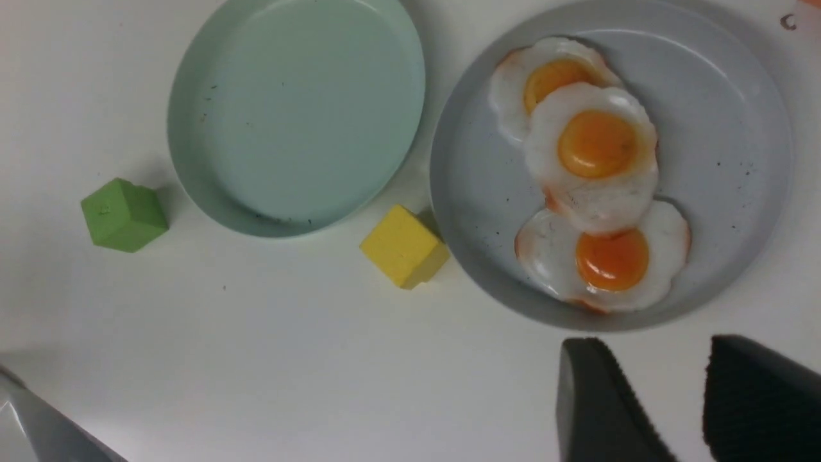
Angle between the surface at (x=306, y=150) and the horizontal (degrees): 1 degree
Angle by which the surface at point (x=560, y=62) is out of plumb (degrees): 73 degrees
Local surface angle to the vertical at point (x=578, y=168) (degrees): 74 degrees
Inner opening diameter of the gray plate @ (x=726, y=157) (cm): 18cm
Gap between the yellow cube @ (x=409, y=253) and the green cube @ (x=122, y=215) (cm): 16cm
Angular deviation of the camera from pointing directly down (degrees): 21 degrees
